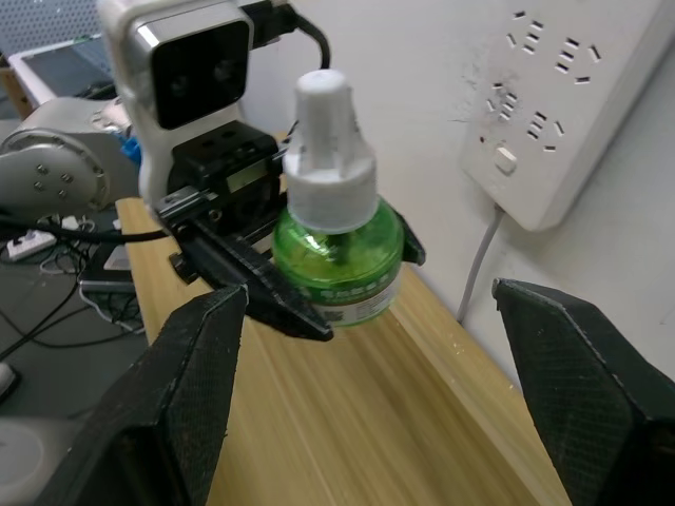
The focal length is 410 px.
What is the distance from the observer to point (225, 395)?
0.280 feet

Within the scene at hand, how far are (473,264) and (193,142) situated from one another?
0.949ft

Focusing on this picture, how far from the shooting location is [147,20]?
5.24 inches

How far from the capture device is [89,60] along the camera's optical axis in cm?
104.1

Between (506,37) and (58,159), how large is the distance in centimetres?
25.8

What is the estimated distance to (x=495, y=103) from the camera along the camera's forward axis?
25.2 cm

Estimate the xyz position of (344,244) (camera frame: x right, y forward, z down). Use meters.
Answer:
(0.001, 0.140, -0.003)

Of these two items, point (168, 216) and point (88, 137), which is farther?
point (88, 137)

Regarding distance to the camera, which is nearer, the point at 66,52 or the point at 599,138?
the point at 599,138

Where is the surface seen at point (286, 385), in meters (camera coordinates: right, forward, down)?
(-0.051, 0.385, 0.125)

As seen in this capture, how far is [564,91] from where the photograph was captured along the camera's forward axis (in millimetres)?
206

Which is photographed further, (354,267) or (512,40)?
(512,40)

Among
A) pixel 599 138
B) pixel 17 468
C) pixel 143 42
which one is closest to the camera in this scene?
pixel 143 42

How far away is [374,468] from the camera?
33.4 centimetres

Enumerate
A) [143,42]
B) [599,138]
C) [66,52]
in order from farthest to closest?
[66,52], [599,138], [143,42]

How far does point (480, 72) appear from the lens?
295 mm

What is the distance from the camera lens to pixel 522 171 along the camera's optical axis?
0.249 metres

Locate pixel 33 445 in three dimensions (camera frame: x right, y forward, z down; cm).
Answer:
(-25.7, 33.9, 16.1)

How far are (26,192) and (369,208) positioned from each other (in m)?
0.215

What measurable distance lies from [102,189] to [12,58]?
1199 mm

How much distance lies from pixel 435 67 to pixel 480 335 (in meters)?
0.256

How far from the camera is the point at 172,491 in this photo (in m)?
0.063

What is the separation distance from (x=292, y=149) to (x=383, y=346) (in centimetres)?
31.4
